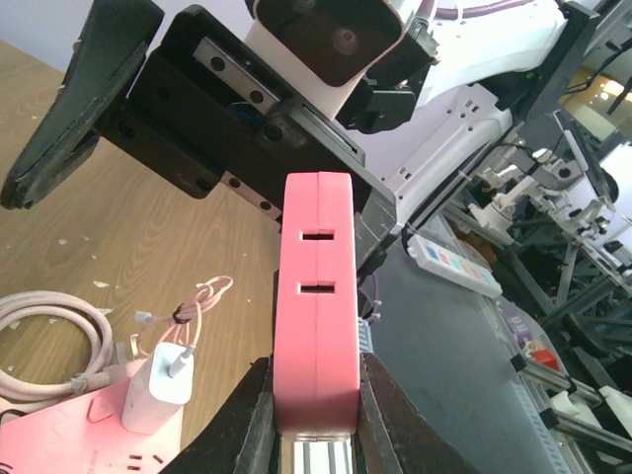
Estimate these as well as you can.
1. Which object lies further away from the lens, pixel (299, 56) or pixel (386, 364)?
pixel (386, 364)
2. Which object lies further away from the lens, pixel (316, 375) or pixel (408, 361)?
pixel (408, 361)
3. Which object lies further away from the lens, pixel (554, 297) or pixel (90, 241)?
pixel (554, 297)
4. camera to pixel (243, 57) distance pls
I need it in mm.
159 mm
